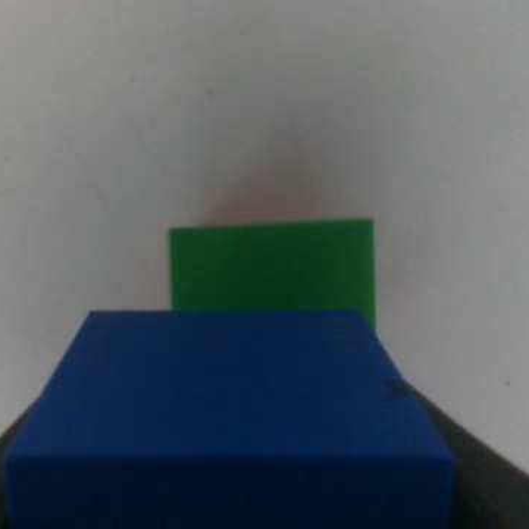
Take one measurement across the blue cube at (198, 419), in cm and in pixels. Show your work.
Actual size ≈ 6.1 cm
Endpoints: (25, 419), (429, 419)
Size in pixels = 429 − 25 = 404 px
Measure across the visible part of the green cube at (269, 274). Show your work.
Actual size ≈ 5.2 cm
Endpoints: (169, 274), (373, 274)
Size in pixels = 373 − 169 = 204 px
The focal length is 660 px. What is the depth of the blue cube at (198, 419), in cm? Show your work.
Distance = focal length × actual size ÷ size in pixels = 660 × 6.1 ÷ 404 = 10.0 cm
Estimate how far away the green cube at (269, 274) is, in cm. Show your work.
Distance = focal length × actual size ÷ size in pixels = 660 × 5.2 ÷ 204 = 16.8 cm
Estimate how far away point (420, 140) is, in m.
0.256
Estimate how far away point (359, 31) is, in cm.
25.4
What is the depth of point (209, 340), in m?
0.142
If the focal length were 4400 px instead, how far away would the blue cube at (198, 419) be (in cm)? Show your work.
Distance = focal length × actual size ÷ size in pixels = 4400 × 6.1 ÷ 404 = 66.4 cm
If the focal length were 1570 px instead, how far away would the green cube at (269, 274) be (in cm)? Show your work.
Distance = focal length × actual size ÷ size in pixels = 1570 × 5.2 ÷ 204 = 40.0 cm
